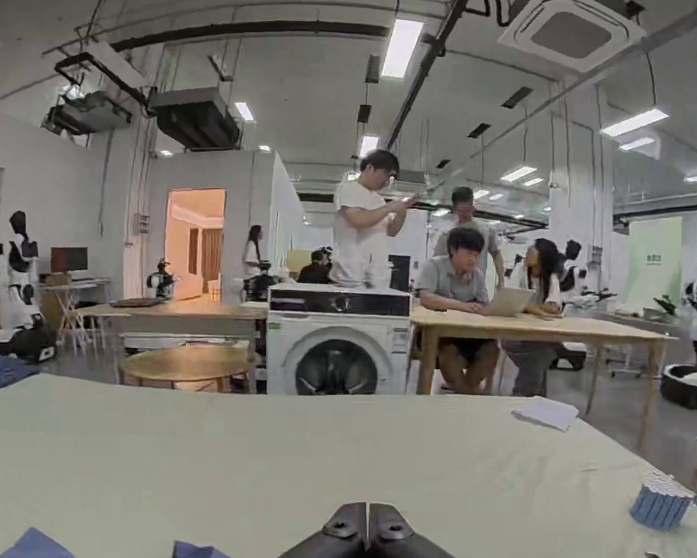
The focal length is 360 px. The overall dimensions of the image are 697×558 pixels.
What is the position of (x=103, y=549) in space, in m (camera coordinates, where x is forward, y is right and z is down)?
(0.288, -0.311, 0.309)

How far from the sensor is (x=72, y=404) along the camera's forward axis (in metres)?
0.720

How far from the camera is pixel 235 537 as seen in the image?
36.0 cm

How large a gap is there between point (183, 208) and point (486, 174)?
688.6 cm

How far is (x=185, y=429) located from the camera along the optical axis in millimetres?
683

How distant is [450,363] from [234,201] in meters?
5.269

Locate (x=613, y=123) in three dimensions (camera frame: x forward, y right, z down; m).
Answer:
(4.024, 3.671, -2.426)

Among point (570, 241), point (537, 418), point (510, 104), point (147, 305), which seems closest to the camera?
point (537, 418)

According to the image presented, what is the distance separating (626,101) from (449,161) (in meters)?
4.735

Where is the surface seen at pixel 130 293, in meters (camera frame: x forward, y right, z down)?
(5.547, -3.740, 0.107)

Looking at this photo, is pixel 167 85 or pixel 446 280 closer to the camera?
pixel 446 280

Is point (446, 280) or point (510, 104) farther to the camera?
point (510, 104)

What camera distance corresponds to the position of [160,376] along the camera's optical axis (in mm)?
1476

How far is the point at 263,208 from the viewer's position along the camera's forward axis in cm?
626.3

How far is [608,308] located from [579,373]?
41.36 inches

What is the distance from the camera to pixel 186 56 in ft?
18.861

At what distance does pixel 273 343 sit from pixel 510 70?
7151 millimetres

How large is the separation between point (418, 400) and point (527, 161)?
305.30 inches

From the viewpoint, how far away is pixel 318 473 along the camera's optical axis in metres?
0.545

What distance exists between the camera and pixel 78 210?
4.910 meters

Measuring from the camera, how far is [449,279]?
7.462ft

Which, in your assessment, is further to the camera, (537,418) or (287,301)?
(287,301)

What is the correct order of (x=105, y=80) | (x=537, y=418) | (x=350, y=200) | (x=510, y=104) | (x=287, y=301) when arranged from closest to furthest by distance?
(x=537, y=418)
(x=287, y=301)
(x=350, y=200)
(x=105, y=80)
(x=510, y=104)
